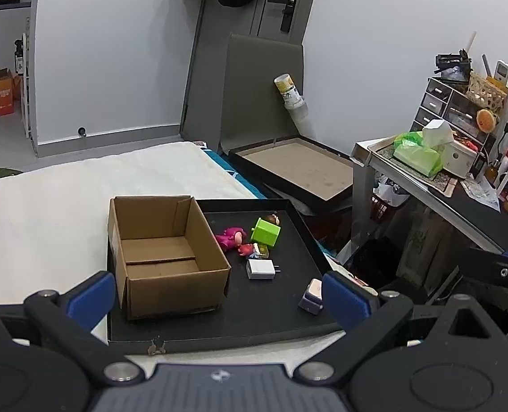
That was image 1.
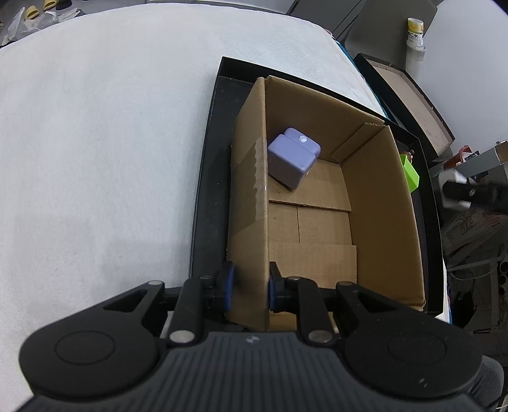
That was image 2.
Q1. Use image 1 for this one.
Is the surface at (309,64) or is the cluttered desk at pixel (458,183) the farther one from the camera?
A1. The surface at (309,64)

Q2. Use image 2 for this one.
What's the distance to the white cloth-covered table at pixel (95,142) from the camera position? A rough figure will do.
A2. Approx. 21 centimeters

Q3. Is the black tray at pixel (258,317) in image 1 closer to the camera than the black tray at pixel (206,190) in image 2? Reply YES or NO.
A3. NO

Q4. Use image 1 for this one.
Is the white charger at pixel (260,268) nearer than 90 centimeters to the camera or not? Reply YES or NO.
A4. YES

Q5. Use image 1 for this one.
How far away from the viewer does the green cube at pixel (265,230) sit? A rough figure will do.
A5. Approx. 67 centimeters

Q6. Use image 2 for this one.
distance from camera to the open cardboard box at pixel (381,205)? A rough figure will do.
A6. Approx. 22 centimeters

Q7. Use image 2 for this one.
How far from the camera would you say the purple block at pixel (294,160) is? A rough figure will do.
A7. Approx. 21 centimeters

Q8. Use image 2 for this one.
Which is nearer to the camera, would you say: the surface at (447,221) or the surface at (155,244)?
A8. The surface at (155,244)

